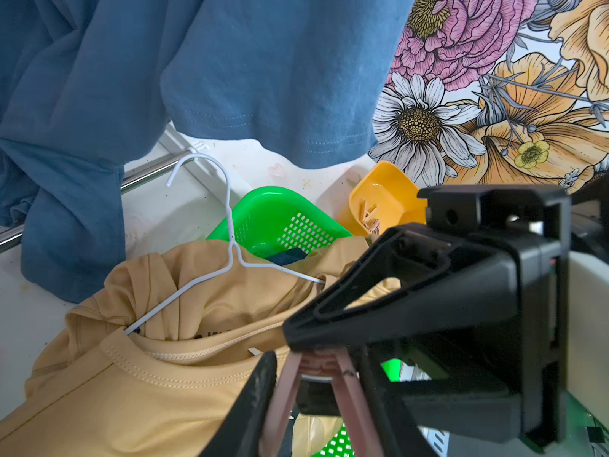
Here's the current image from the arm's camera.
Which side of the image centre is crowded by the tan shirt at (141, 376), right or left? left
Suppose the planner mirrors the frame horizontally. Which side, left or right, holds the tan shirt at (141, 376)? right
